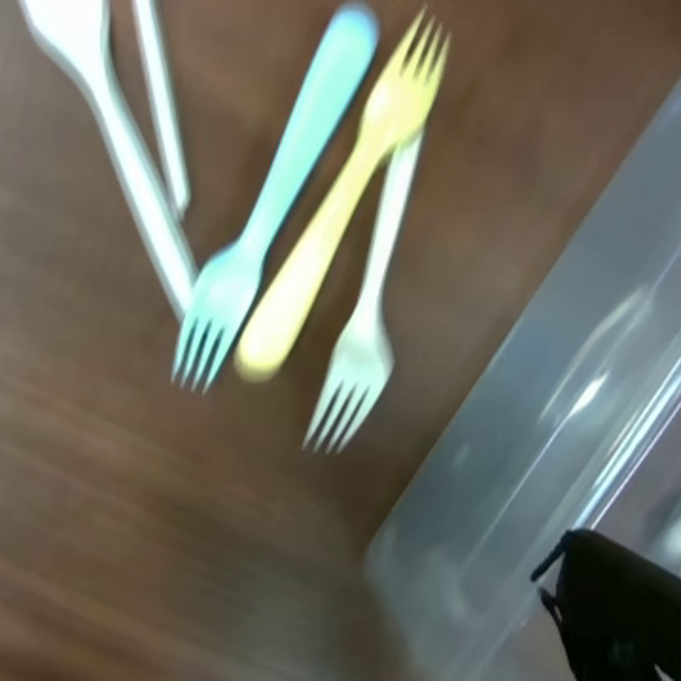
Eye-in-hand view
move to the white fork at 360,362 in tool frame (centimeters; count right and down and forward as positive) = [4, 5, 17]
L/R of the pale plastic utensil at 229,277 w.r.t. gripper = left
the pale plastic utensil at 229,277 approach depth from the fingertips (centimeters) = 17
